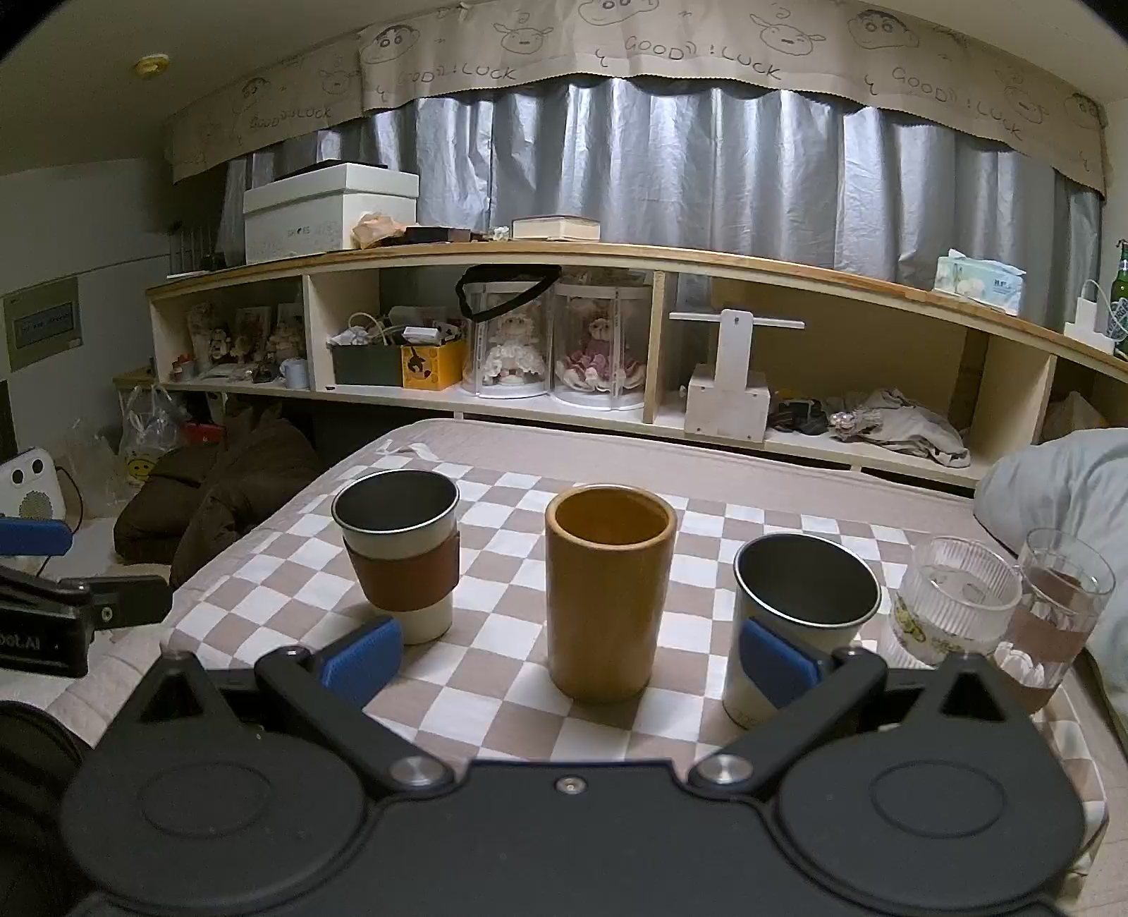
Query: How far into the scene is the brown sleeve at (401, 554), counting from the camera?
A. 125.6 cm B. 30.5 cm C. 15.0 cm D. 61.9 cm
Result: B.
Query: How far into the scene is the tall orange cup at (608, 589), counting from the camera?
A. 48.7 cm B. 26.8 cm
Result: B.
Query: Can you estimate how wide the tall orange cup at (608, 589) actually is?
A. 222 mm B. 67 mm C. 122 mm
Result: B.
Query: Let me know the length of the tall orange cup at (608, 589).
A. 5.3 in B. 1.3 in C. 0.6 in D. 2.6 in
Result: A.
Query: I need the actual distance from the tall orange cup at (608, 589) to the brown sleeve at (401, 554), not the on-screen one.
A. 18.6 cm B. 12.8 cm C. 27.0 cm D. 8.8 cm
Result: B.
